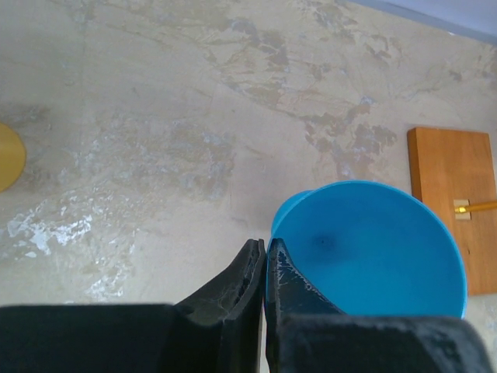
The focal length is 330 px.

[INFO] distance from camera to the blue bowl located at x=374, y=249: 166 millimetres.
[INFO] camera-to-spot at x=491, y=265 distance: 387 millimetres.
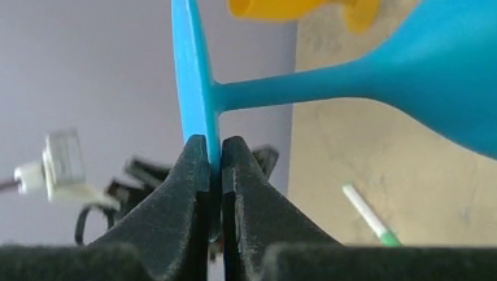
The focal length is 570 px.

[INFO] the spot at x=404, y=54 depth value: 156 millimetres.
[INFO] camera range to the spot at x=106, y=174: 761 millimetres.
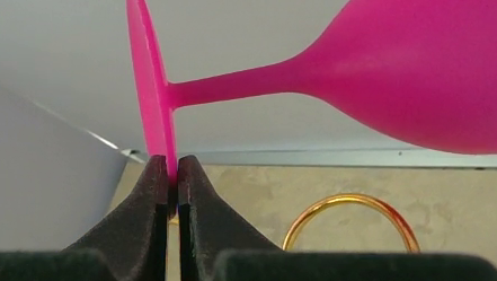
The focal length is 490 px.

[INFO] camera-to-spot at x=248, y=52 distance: 485 millimetres.
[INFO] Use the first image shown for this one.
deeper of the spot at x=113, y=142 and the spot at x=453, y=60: The spot at x=453, y=60.
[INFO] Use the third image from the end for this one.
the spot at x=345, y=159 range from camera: 399 millimetres.
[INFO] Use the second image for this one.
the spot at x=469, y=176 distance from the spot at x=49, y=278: 547 millimetres.
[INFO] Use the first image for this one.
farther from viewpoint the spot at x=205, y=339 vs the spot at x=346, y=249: The spot at x=346, y=249.
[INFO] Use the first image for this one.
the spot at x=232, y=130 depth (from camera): 380 millimetres.
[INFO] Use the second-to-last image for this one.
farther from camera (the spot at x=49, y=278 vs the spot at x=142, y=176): The spot at x=142, y=176.
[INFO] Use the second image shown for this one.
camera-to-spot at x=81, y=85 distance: 748 millimetres.
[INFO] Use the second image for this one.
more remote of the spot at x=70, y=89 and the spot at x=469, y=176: The spot at x=70, y=89.
